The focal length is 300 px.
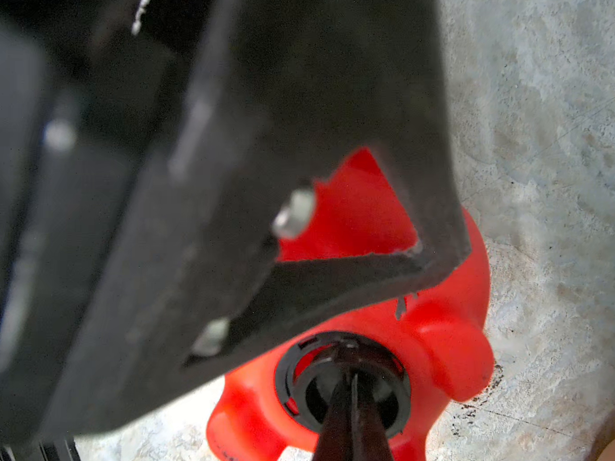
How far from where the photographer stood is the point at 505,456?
0.19m

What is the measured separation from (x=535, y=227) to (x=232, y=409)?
0.613 feet

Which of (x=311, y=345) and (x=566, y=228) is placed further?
(x=566, y=228)

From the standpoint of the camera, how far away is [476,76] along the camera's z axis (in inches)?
6.46

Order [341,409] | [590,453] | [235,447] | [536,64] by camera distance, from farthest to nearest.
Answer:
[590,453], [536,64], [235,447], [341,409]

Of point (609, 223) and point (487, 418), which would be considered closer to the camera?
point (609, 223)

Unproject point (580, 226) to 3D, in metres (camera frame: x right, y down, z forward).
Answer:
(0.170, -0.003, 0.167)

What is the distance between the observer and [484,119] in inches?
6.55

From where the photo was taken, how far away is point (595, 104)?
0.513 feet

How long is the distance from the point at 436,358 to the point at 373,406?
0.071ft

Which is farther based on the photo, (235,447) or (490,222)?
(490,222)

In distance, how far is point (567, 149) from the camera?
16.2cm

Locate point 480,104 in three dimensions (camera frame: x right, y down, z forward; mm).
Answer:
(103, -70, 166)

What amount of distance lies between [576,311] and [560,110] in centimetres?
11.8

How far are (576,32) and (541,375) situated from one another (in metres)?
0.20

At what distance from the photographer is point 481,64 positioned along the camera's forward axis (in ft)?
0.54

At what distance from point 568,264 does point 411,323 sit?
162mm

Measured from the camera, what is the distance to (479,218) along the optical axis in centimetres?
17.4

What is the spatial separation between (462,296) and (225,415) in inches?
3.22

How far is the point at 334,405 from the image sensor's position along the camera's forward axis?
81 mm

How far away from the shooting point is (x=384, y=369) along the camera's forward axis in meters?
0.08

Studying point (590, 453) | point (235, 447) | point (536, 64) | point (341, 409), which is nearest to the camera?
point (341, 409)

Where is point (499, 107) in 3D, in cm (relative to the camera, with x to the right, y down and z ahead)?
(11.4, -6.8, 16.4)
